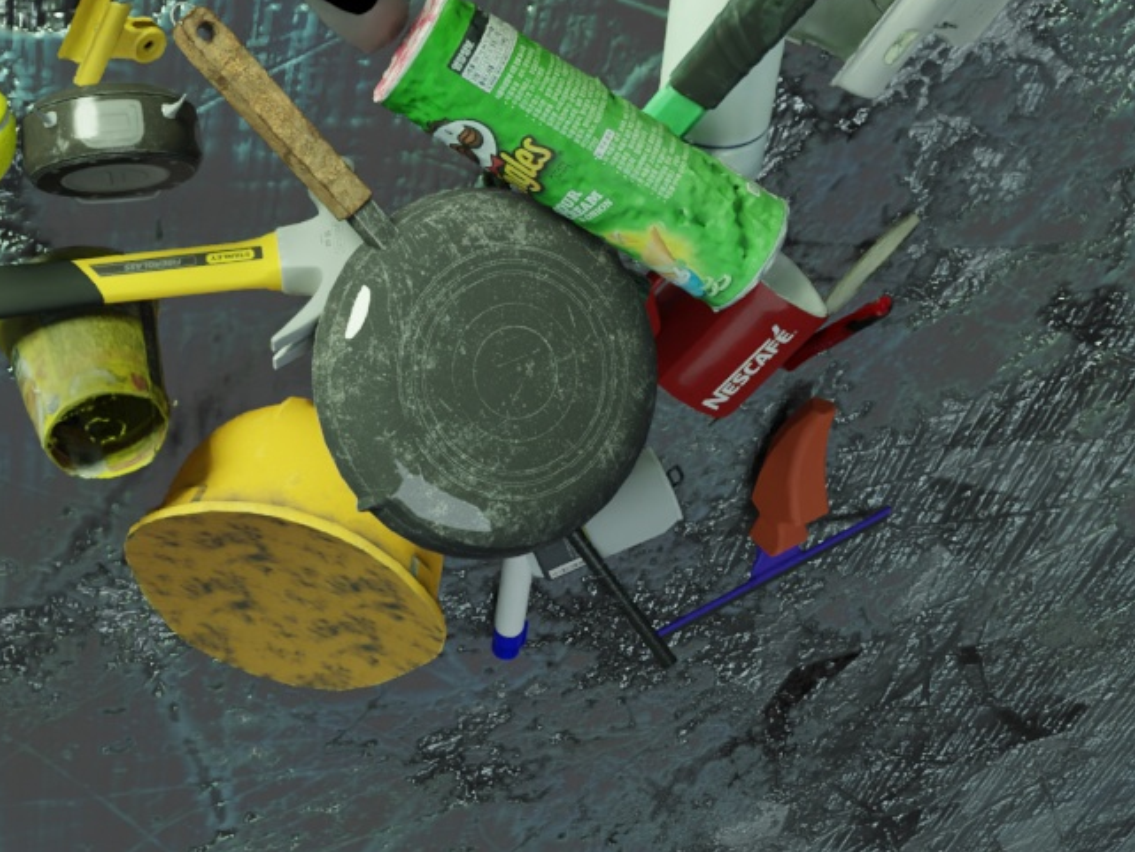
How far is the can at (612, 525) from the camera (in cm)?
117.3
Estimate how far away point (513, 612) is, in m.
1.243
